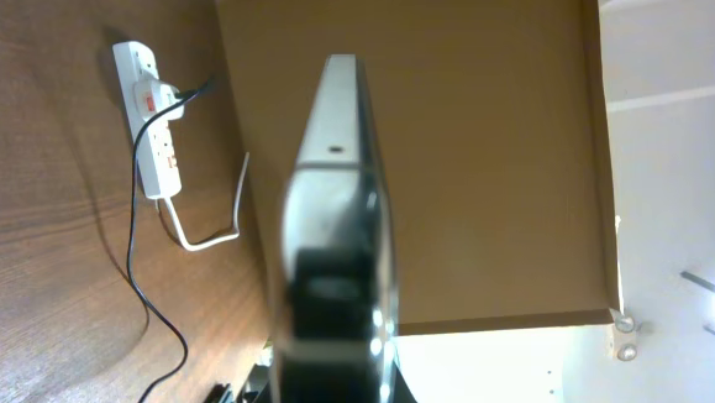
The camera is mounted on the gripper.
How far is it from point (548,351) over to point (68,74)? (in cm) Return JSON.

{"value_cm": 289.3}

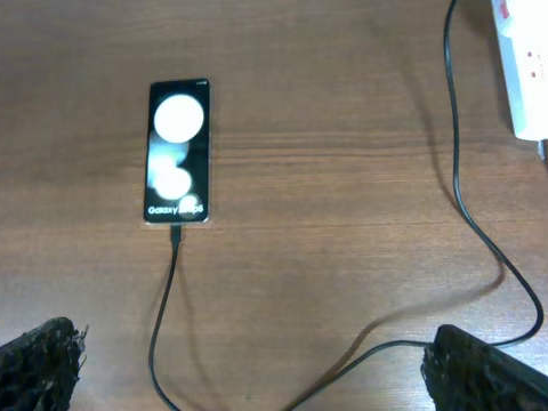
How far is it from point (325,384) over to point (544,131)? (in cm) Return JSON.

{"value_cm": 32.3}

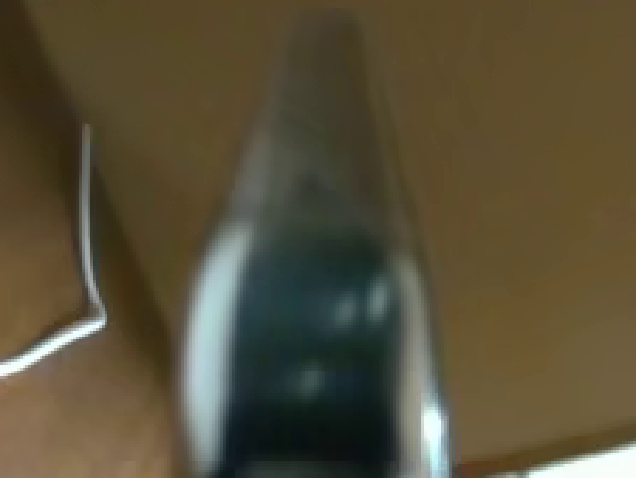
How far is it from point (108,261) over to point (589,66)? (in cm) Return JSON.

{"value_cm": 47.9}

